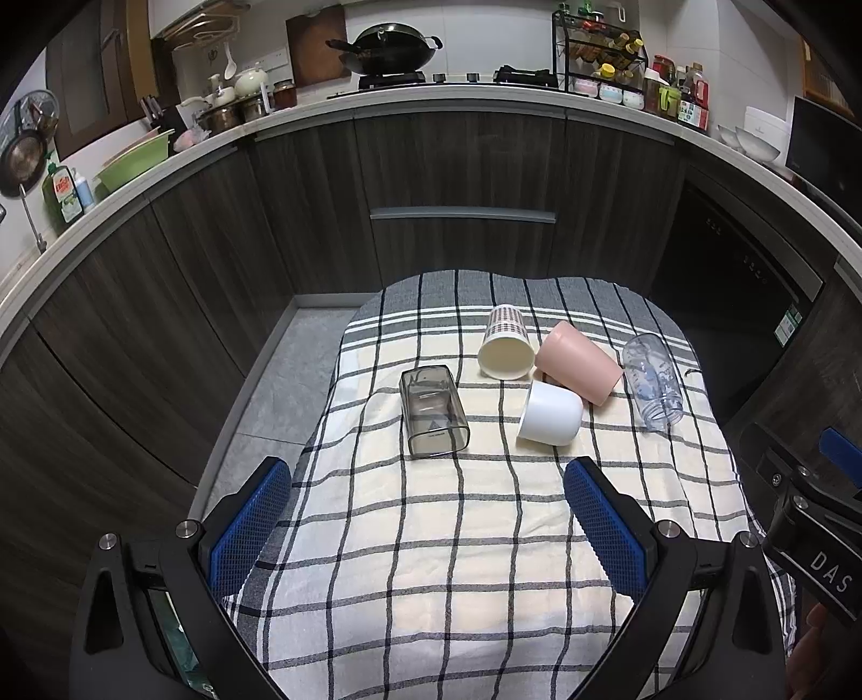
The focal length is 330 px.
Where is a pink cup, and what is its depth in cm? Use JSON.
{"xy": [567, 356], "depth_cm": 38.5}
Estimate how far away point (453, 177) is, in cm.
86.2
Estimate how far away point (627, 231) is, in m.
0.881
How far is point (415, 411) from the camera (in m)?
0.389
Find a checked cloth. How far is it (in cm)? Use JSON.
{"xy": [402, 577], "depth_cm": 28.1}
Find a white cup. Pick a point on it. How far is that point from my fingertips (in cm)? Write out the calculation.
Where the fingertips would meet: at (426, 452), depth ≈ 13.1 cm
White cup: at (552, 414), depth ≈ 33.2 cm
Ahead = object depth − fingertip depth = 33.2 − 13.1 = 20.1 cm
Right of the fingertips ≈ 13.4 cm
Down from the fingertips ≈ 1.7 cm
Straight-line distance = √(ahead² + right² + down²) = √(20.1² + 13.4² + 1.7²) = 24.2 cm
